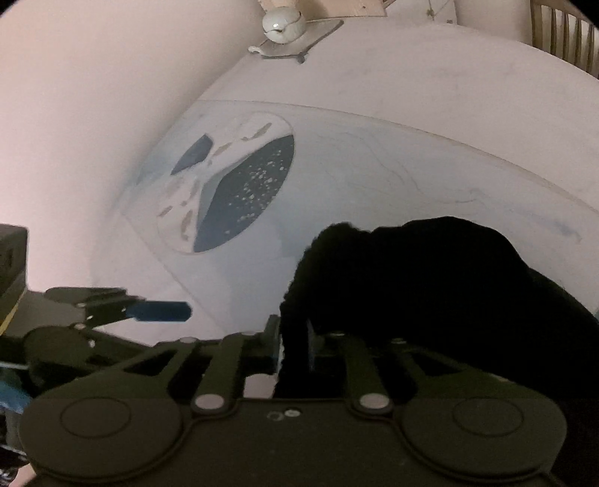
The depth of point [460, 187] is 0.240 metres.
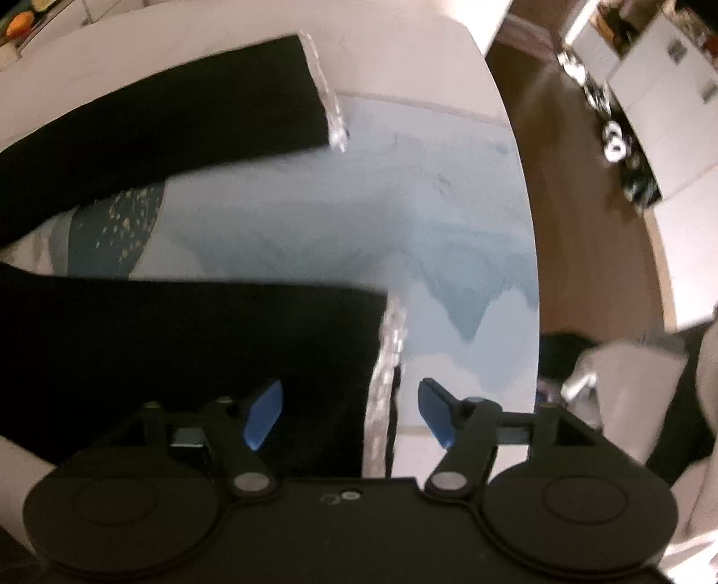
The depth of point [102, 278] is 0.193 metres.
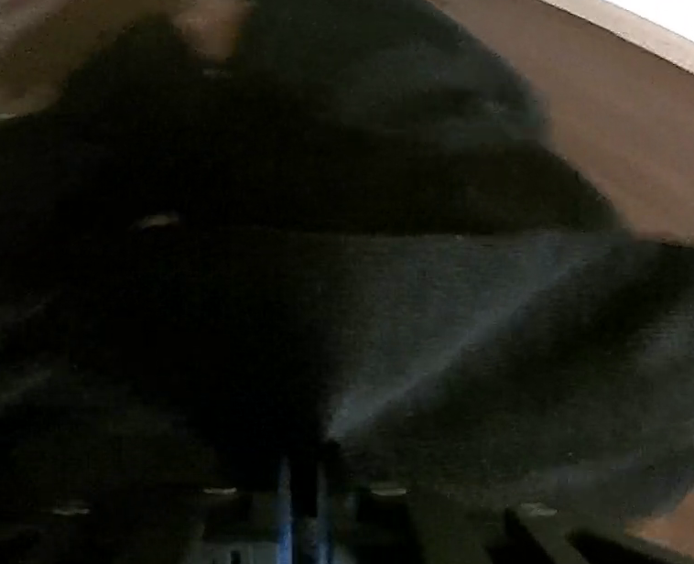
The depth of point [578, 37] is 1.491 metres.
